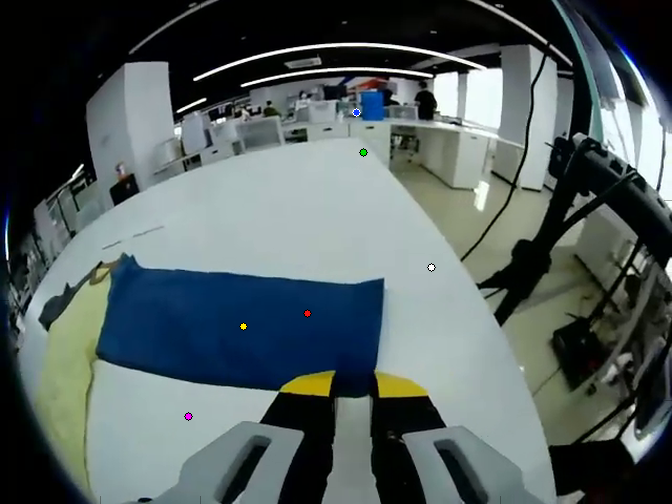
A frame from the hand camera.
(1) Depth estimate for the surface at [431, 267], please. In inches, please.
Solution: 7.2in.
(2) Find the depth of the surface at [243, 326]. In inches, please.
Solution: 5.7in.
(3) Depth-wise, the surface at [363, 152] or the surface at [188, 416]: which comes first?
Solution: The surface at [188, 416].
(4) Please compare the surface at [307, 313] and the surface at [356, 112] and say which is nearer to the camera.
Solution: The surface at [307, 313].
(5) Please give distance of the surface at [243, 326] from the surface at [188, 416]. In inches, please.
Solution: 3.1in.
